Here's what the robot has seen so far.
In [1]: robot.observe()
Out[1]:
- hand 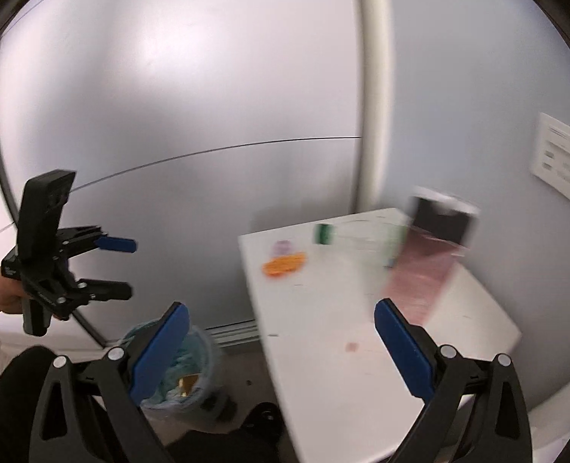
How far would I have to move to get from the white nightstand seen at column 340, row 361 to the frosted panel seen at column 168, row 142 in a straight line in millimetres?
468 mm.
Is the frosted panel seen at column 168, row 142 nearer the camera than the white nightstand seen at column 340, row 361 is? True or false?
False.
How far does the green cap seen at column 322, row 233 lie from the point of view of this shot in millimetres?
358 mm.
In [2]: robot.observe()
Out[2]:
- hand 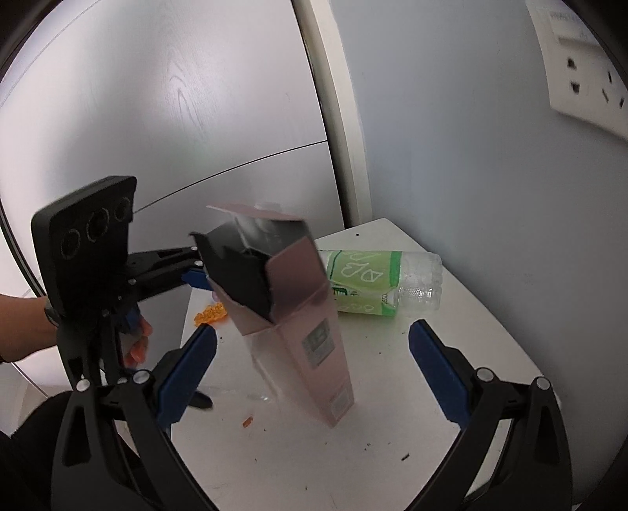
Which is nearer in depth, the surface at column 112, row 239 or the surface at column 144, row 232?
The surface at column 112, row 239.
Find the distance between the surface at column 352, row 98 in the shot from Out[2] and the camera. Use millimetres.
364 mm.
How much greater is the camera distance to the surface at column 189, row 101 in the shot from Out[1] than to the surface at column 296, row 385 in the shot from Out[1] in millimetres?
168 mm.
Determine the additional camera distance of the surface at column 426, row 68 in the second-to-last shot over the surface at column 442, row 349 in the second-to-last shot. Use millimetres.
235 mm.
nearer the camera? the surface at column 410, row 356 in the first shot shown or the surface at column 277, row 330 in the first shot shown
The surface at column 410, row 356 in the first shot shown.
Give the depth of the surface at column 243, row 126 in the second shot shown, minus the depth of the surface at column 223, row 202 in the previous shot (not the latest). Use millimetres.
-112 mm.
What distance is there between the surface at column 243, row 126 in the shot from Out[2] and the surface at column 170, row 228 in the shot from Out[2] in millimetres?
254 mm.
